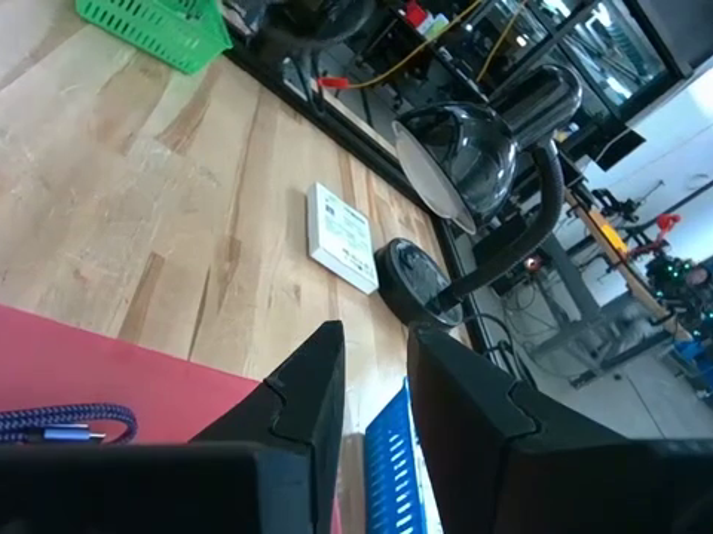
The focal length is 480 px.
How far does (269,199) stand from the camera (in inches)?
19.05

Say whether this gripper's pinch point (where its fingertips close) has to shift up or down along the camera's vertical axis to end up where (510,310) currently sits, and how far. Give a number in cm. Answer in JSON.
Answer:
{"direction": "down", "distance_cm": 29.5}

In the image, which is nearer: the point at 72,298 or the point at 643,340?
the point at 72,298

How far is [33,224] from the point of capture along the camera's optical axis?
0.274m

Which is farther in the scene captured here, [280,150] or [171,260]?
[280,150]

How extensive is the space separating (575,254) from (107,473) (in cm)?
390.8

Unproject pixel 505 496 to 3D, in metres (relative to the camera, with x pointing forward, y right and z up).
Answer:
(0.063, 0.019, -0.029)

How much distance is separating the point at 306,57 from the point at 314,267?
364 millimetres

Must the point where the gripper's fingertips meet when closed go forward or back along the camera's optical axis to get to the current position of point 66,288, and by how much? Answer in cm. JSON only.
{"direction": "forward", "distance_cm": 15.6}

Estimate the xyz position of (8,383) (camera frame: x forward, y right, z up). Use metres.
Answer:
(0.209, -0.155, -0.052)

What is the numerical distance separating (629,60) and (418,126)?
4895 mm

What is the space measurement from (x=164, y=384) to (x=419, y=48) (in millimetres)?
3725

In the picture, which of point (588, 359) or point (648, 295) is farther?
point (588, 359)

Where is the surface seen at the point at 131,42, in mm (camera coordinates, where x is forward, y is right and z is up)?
(465, -222, 221)

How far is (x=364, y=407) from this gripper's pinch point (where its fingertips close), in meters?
0.296

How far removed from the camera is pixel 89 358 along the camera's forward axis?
0.230m

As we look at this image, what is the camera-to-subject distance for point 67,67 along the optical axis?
0.381 m

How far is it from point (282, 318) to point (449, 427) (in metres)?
0.313

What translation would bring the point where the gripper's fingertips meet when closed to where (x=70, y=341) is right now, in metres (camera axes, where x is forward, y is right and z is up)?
(0.118, -0.144, -0.019)

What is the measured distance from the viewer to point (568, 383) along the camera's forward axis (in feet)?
10.150

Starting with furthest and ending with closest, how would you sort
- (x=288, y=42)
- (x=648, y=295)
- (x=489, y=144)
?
(x=648, y=295)
(x=288, y=42)
(x=489, y=144)

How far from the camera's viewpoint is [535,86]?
41.1 centimetres

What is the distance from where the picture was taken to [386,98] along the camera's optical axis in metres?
3.732

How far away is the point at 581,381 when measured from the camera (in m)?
3.241

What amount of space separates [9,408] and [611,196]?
4.071 metres

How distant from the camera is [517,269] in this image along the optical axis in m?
3.501

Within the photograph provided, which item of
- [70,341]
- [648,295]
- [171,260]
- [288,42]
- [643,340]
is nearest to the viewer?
[70,341]
